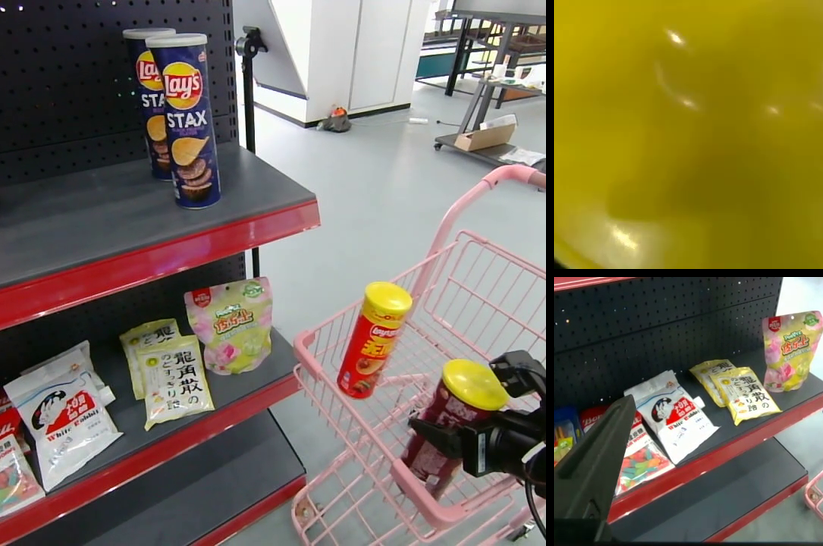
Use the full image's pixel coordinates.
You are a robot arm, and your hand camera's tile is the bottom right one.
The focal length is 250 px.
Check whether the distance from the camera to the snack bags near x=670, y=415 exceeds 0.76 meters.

no

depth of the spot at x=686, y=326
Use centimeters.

about 66.9 centimeters

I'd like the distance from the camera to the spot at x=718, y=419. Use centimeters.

about 60.6 centimeters

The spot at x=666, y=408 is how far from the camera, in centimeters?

about 58.5 centimeters

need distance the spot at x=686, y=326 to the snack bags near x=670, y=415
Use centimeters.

about 26.2 centimeters

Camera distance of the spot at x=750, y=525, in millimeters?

about 887 millimeters

